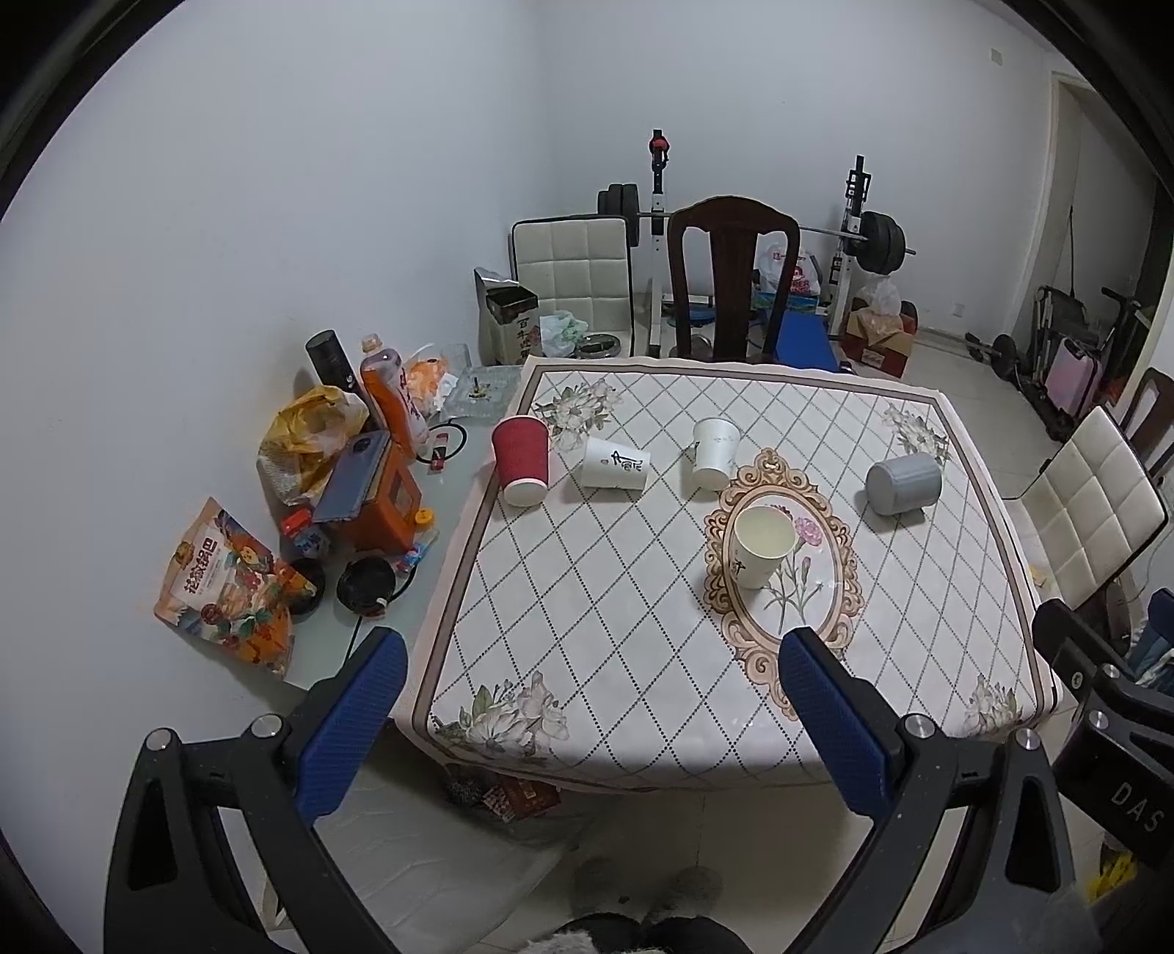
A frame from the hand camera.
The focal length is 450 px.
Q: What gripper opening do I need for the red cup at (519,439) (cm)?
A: 7.1 cm
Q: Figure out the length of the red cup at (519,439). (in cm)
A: 12.9 cm
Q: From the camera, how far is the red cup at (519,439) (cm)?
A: 61.1 cm
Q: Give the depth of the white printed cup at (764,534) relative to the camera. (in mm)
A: 465 mm
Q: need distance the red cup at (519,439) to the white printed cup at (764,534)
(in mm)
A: 343 mm
